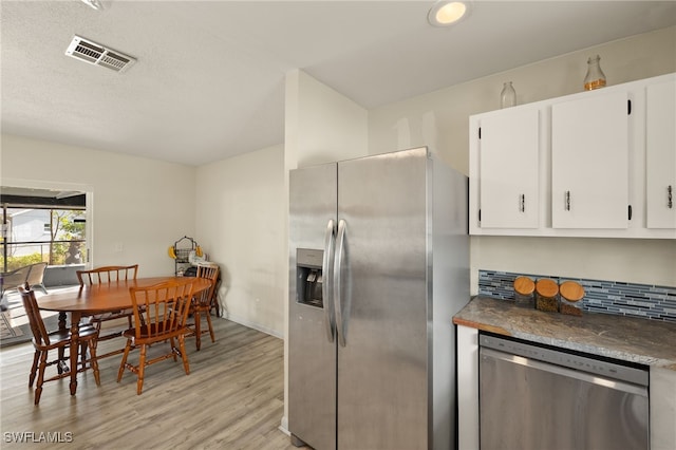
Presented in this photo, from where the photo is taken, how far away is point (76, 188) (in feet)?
12.9

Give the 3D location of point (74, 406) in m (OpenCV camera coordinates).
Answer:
(-2.15, 1.48, 2.30)

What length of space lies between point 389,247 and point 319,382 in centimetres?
97

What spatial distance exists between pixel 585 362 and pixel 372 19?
1.97 meters

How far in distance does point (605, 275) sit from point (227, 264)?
15.0 feet

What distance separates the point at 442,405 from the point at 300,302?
955mm

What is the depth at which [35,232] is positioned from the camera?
473cm

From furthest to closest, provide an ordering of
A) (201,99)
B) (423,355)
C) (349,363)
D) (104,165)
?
1. (104,165)
2. (201,99)
3. (349,363)
4. (423,355)

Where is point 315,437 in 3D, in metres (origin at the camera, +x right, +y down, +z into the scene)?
(-0.14, 1.32, 1.75)

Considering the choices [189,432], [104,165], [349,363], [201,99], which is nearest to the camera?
[349,363]

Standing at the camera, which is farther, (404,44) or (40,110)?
(40,110)

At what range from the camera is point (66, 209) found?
196 inches

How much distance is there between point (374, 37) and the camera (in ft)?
5.55

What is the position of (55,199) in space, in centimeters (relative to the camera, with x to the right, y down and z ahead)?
(-487, -45, 485)

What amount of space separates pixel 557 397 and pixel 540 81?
6.23 feet

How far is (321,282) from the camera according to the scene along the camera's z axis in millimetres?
1770

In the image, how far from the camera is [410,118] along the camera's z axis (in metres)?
2.44

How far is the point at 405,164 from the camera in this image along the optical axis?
4.54 feet

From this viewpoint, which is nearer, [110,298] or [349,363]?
[349,363]

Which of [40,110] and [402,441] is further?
[40,110]

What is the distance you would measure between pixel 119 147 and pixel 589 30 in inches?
201

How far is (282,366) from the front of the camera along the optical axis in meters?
3.02

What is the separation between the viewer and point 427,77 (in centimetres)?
212
